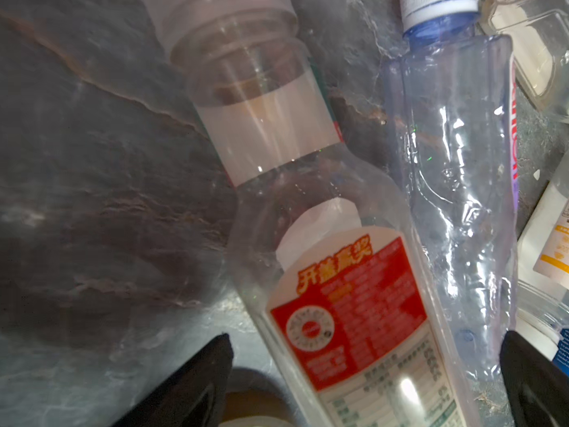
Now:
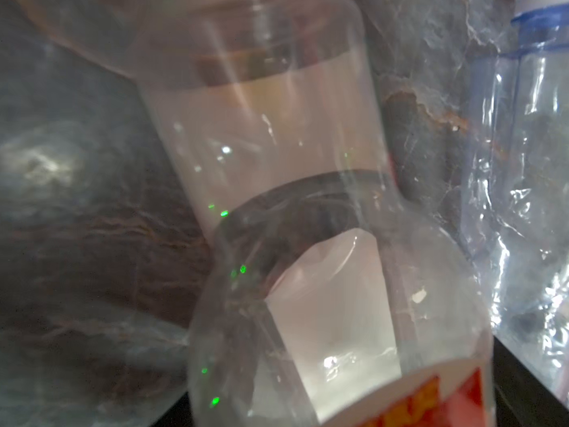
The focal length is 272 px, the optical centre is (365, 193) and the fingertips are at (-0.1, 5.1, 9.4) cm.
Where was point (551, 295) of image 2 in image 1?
[459, 232]
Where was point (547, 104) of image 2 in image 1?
[428, 88]
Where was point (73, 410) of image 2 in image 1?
[91, 357]
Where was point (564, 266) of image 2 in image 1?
[461, 204]
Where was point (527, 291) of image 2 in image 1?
[447, 234]
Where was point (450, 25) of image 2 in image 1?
[363, 47]
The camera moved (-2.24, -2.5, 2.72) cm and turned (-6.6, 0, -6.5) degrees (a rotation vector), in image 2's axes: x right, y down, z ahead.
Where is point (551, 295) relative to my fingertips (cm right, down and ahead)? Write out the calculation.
Same point in image 1: (459, 232)
Lens distortion: small
Corrected for the turn = (459, 232) rotated by (6.6, 0, 6.5) degrees = (455, 211)
Shift in x = 455 - 551 = -96 px
Pixels from centre = 455 - 365 = 90 px
Depth = (focal length * move right - pixels from centre * move ahead) / shift = (272 * (-2.24) - 90 * 2.72) / (-96) = (-609.28 - 244.8) / (-96) = -854.08 / (-96) = 8.9 cm
Right of the camera ≈ 6.1 cm
Down from the camera ≈ 3.1 cm
From the fingertips = (right, down, depth) - fingertips = (6.1, 3.1, 8.9) - (-0.1, 5.1, 9.4) = (6.2, -2.0, -0.5) cm
Between the fingers? no
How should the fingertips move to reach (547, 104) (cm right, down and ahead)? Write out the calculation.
Same point in image 1: (428, 88)
Lens distortion: small
Corrected for the turn = (428, 88) rotated by (6.6, 0, 6.5) degrees = (445, 59)
Shift in x = 445 - 547 = -102 px
Pixels from centre = 445 - 365 = 80 px
Depth = (focal length * move right - pixels from centre * move ahead) / shift = (272 * (-2.24) - 80 * 2.72) / (-102) = (-609.28 - 217.6) / (-102) = -826.88 / (-102) = 8.1 cm
Right of the camera ≈ 5.4 cm
Down from the camera ≈ -2.5 cm
From the fingertips = (right, down, depth) - fingertips = (5.4, -2.5, 8.1) - (-0.1, 5.1, 9.4) = (5.5, -7.6, -1.3) cm
Between the fingers? no
